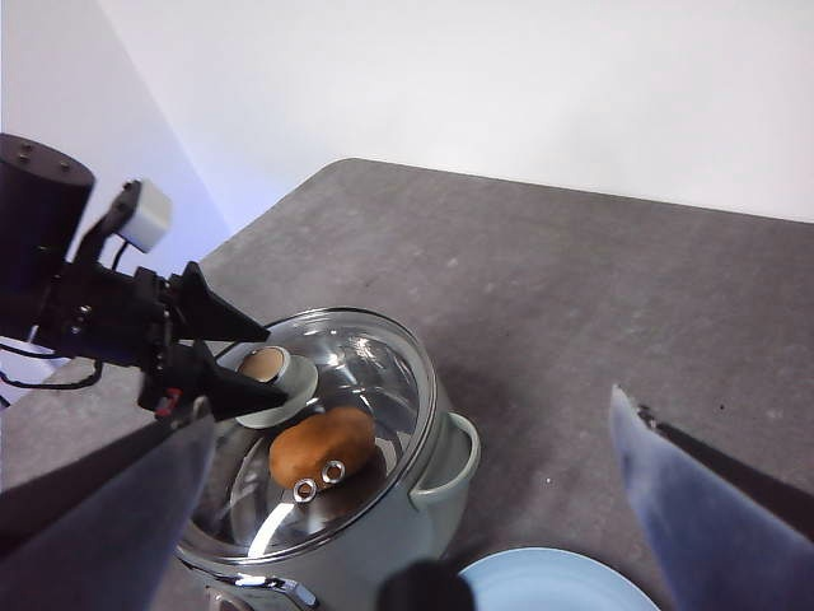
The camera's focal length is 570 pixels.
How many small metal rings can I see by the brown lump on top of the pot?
Two rings
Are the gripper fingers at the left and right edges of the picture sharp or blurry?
They are blurry.
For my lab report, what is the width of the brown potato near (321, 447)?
About 6.1 centimetres
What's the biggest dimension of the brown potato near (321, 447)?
About 9.5 centimetres
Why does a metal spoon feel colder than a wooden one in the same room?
Metal conducts heat away from your hand faster than wood does.
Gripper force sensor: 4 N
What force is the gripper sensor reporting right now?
4 N
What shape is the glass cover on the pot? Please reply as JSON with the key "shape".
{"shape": "round"}
